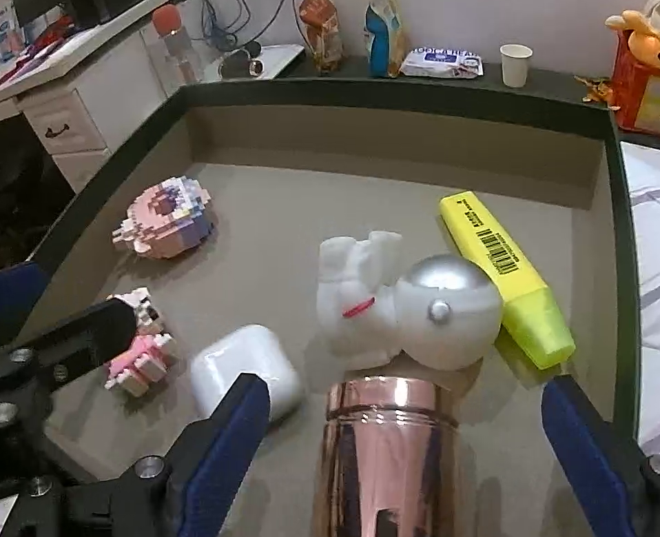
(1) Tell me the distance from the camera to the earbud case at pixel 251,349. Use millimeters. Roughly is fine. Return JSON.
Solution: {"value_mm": 172}
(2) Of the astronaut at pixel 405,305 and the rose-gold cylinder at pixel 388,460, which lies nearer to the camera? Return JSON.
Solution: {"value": "rose-gold cylinder"}
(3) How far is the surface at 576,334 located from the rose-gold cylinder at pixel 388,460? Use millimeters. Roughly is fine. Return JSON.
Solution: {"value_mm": 107}
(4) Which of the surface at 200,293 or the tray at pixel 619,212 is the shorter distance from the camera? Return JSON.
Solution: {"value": "tray at pixel 619,212"}
